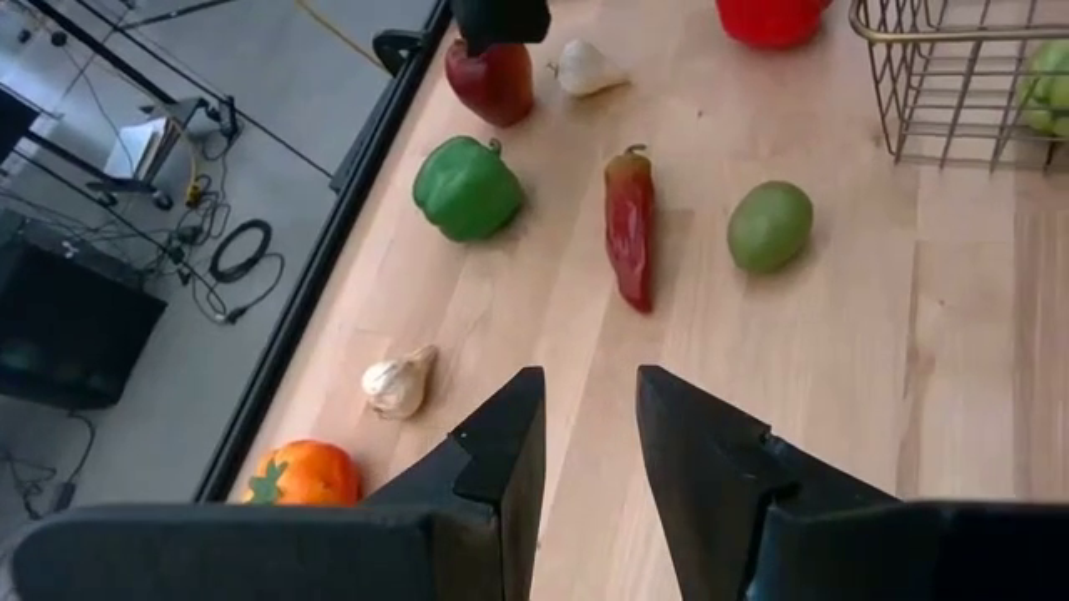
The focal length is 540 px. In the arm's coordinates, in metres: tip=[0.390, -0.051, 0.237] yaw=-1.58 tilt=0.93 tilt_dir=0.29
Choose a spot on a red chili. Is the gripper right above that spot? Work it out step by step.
Red chili: at (630, 226)
Where the gripper would land: (713, 539)
Offset right in the picture ≈ -0.023 m
Offset up in the picture ≈ 0.204 m
Picture right, in the arm's axes = (cos(yaw), sin(yaw)) = (cos(-1.58), sin(-1.58)) = (-0.009, -1.000)
Picture up, in the arm's axes = (-sin(yaw), cos(yaw)) = (1.000, -0.009)
Move = offset right × picture right + offset up × picture up = -0.023 × (-0.009, -1.000) + 0.204 × (1.000, -0.009) = (0.204, 0.021) m
Goal = tip + move = (0.390, -0.051) + (0.204, 0.021) = (0.594, -0.030) m
Length of the move = √(0.204² + 0.021²) = 0.205 m
Lined up (within 0.02 m)? 0.205 ≥ 0.02, so no
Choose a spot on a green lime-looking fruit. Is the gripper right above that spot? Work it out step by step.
Green lime-looking fruit: at (769, 226)
Where the gripper would land: (713, 539)
Offset right in the picture ≈ 0.064 m
Offset up in the picture ≈ 0.173 m
Picture right, in the arm's axes = (cos(yaw), sin(yaw)) = (cos(-1.58), sin(-1.58)) = (-0.009, -1.000)
Picture up, in the arm's axes = (-sin(yaw), cos(yaw)) = (1.000, -0.009)
Move = offset right × picture right + offset up × picture up = 0.064 × (-0.009, -1.000) + 0.173 × (1.000, -0.009) = (0.172, -0.066) m
Goal = tip + move = (0.390, -0.051) + (0.172, -0.066) = (0.562, -0.117) m
Length of the move = √(0.172² + (-0.066)²) = 0.184 m
Lined up (within 0.02 m)? 0.184 ≥ 0.02, so no
